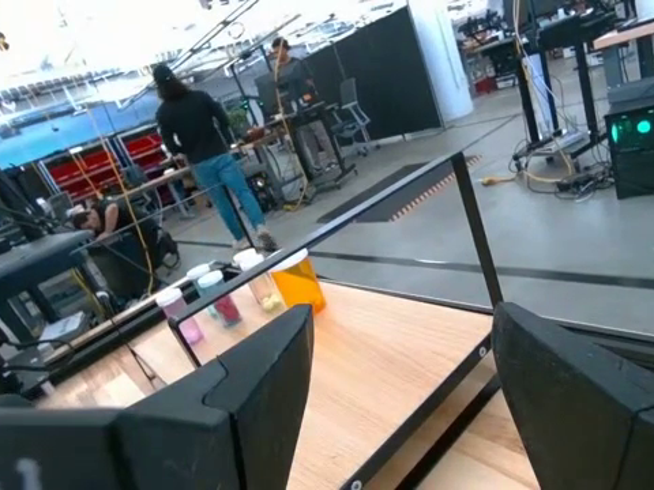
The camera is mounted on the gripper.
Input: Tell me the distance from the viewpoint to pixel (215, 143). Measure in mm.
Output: Its depth is about 3093 mm.
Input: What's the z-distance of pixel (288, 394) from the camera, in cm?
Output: Roughly 8.3 cm from the viewpoint.
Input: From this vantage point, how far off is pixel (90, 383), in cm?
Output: 65.6 cm from the camera.
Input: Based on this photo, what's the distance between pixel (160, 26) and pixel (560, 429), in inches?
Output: About 199.4 in apart.
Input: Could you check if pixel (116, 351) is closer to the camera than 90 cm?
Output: Yes
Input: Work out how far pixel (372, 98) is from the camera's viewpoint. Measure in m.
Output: Its depth is about 4.785 m.
